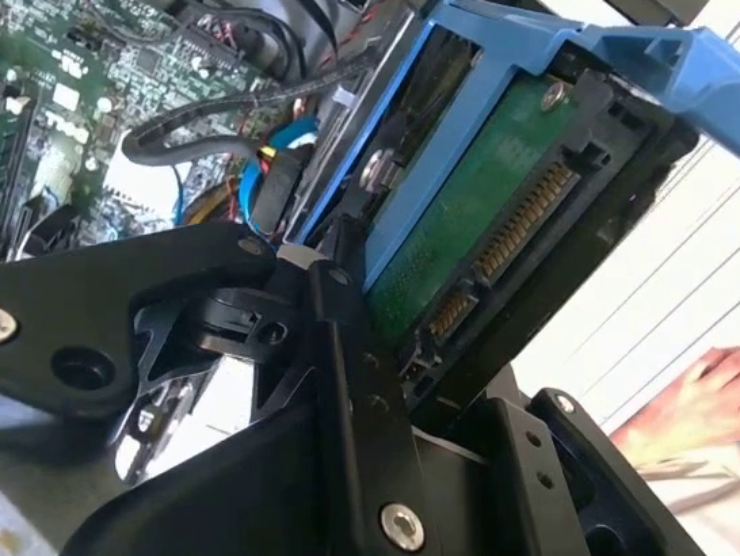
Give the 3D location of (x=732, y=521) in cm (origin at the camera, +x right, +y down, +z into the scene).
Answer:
(50.1, 33.6, 73.3)

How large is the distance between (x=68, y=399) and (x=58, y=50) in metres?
0.333

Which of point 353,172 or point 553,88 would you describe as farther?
point 353,172

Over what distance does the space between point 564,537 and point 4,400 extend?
0.076 m

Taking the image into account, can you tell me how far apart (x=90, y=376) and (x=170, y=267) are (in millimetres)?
27

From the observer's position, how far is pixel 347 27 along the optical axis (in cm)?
31.5

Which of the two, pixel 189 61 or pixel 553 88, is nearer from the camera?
pixel 553 88

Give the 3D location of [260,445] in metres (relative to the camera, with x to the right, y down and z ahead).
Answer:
(-0.015, 0.024, 0.076)

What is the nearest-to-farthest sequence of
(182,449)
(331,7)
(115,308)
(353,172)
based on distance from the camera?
(115,308), (353,172), (182,449), (331,7)

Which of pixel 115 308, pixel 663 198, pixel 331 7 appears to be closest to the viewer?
pixel 115 308

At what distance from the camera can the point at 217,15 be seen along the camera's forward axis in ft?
0.988

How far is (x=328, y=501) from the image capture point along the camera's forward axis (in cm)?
6.9

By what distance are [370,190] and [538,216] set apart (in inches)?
2.94

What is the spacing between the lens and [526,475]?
0.086 metres

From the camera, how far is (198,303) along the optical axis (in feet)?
0.327

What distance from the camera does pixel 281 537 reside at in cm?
6.5

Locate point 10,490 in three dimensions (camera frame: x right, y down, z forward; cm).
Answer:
(-4.1, 2.4, 6.0)

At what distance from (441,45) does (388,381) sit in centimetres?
11.1

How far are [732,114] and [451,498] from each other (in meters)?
0.071

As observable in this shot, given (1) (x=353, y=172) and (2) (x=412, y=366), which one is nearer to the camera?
(2) (x=412, y=366)

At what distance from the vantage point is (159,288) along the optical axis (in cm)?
8.6

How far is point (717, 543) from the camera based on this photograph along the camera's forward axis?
2.318ft

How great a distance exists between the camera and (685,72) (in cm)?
7.7
